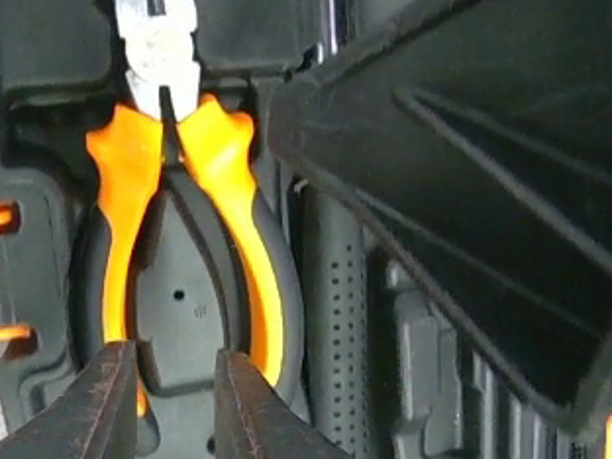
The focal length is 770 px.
| farther object (the surface at (232, 210) | the surface at (393, 85)) | surface at (232, 210) |
| farther object (the surface at (452, 363) | the surface at (175, 138)) | surface at (452, 363) |
| farther object (the surface at (430, 324) | the surface at (467, 112)) | surface at (430, 324) |
| sensor-to-surface at (183, 30) distance (cm) | 18.1 |
| the surface at (183, 30) distance from the surface at (393, 85) (cm) | 7.6 |
